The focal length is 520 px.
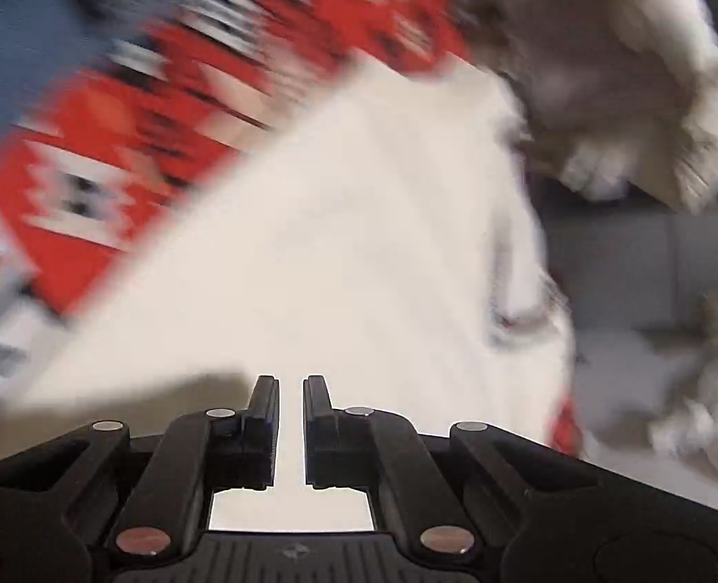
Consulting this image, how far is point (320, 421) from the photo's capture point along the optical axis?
0.364 ft

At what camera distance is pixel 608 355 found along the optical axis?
6.004 ft

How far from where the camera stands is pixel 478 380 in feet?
1.098

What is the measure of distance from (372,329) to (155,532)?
18.3 cm

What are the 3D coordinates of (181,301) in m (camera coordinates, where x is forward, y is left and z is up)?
(0.159, 0.057, -0.003)

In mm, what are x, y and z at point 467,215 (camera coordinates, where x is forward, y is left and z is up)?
(324, -70, 48)

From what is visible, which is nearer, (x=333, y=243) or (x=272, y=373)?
(x=272, y=373)

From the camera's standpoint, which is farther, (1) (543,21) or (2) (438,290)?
(1) (543,21)

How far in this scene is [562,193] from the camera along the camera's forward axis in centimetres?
172.6

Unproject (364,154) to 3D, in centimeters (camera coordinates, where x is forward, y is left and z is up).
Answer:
(23.8, -0.3, 6.5)

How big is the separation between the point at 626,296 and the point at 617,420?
0.460 meters

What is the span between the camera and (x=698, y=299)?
1581 millimetres

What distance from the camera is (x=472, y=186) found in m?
0.329

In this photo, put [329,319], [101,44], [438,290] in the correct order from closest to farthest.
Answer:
1. [101,44]
2. [329,319]
3. [438,290]

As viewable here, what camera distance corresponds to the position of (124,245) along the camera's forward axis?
5.73 inches

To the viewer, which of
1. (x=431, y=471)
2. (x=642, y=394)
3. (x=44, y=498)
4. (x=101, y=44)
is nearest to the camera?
(x=44, y=498)

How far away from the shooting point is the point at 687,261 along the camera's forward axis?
1529 millimetres

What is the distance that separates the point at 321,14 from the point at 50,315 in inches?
7.45

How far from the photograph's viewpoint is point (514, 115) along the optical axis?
1.313ft

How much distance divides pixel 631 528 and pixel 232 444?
0.076m

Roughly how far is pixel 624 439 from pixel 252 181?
1.735 meters

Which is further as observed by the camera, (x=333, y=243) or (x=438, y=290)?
(x=438, y=290)

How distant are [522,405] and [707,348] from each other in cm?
163.2
